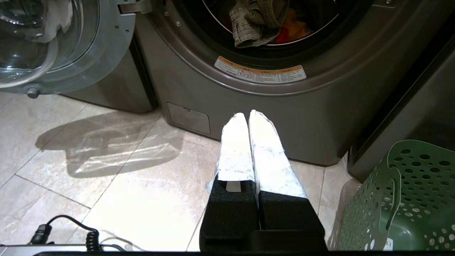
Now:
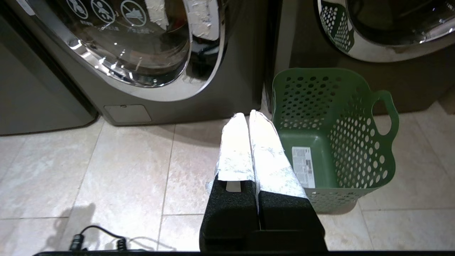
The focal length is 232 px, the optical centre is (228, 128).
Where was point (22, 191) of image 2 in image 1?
[61, 160]
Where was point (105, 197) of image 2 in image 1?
[133, 202]
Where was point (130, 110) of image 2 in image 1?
[192, 115]
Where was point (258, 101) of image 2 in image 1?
[340, 157]
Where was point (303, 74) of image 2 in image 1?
[432, 153]
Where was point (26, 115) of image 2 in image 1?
[92, 85]
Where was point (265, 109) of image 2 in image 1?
[343, 166]
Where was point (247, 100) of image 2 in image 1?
[329, 151]
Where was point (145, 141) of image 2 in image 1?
[195, 154]
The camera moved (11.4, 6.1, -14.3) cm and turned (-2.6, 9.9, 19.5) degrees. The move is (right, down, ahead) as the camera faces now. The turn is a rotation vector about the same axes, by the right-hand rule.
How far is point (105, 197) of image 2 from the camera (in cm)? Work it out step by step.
Match in image 1: (133, 202)
Lens distortion: small
Corrected for the turn = (133, 202) rotated by (2.6, -9.9, -19.5) degrees = (117, 232)
Disparity in y = 232 − 197 = 35 px
Pixels from centre = 232 − 128 = 104 px
Depth = (focal length × move down − pixels from centre × move ahead) ÷ disparity = (232 × 6.1 − 104 × (-14.3)) ÷ 35 = (1415.2 − (-1487.2)) ÷ 35 = 2902.4 ÷ 35 = 82.9 cm
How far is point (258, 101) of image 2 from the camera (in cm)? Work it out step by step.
Match in image 1: (340, 157)
Lens distortion: small
Corrected for the turn = (340, 157) rotated by (2.6, -9.9, -19.5) degrees = (296, 115)
Disparity in x = 296 − 258 = 38 px
Pixels from centre = 296 − 228 = 68 px
Depth = (focal length × move right − pixels from centre × move ahead) ÷ disparity = (232 × 11.4 − 68 × (-14.3)) ÷ 38 = (2644.8 − (-972.4)) ÷ 38 = 3617.2 ÷ 38 = 95.2 cm
